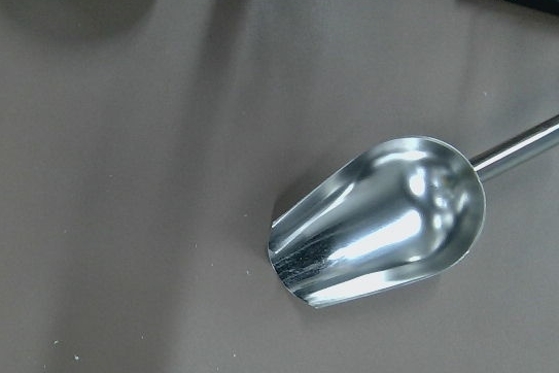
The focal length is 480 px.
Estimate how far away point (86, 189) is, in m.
0.356
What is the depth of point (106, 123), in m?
0.356
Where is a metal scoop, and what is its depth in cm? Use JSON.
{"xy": [395, 217], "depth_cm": 33.8}
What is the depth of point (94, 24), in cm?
35.6
